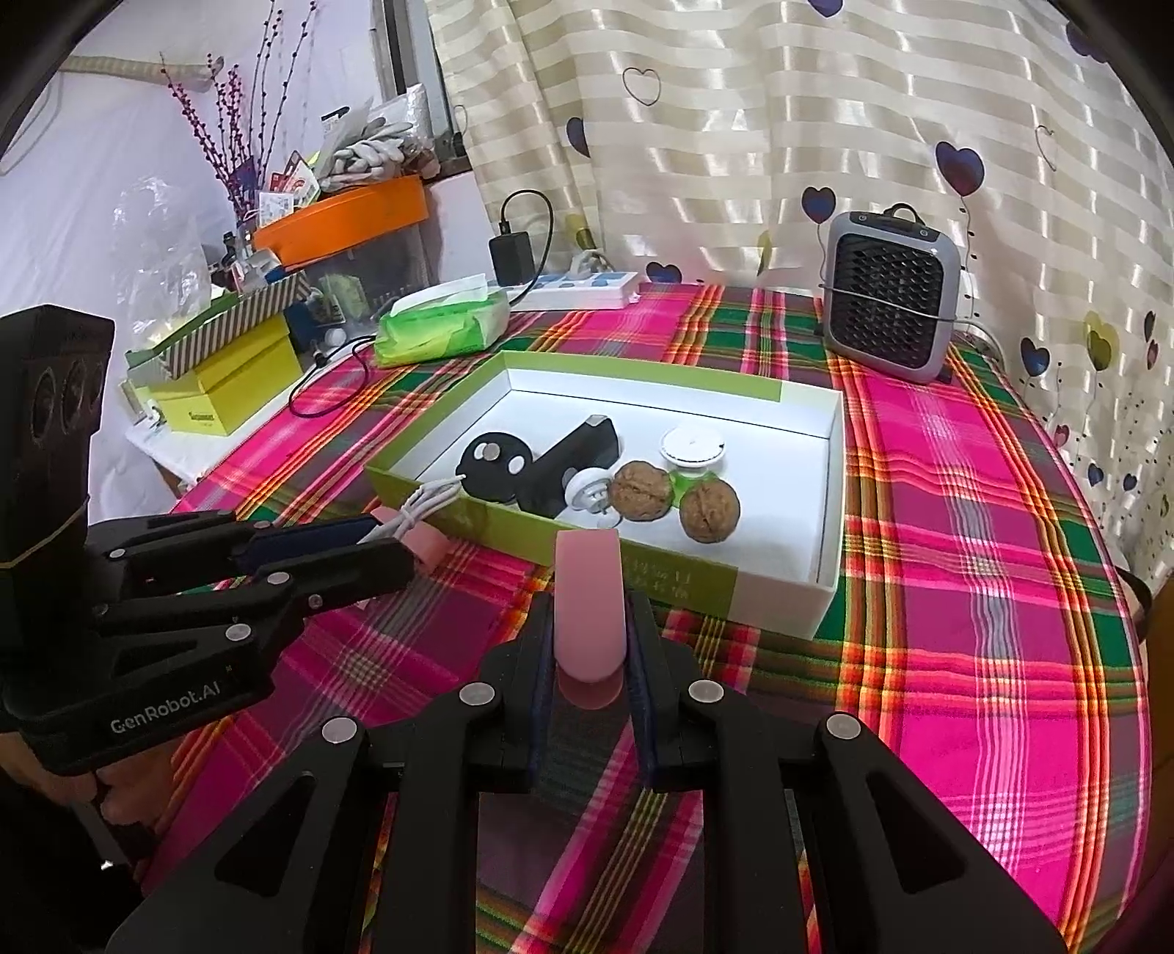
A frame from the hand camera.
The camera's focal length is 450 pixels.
Test: the pink oblong case width greater than 4 centimeters?

no

Between the orange bin and the pink oblong case, which is nearer the lens?

the pink oblong case

Find the real distance, not the image one, between the pink oblong case at (588,609) and the orange bin at (344,217). In cm, please. Roughly is fine.

59 centimeters

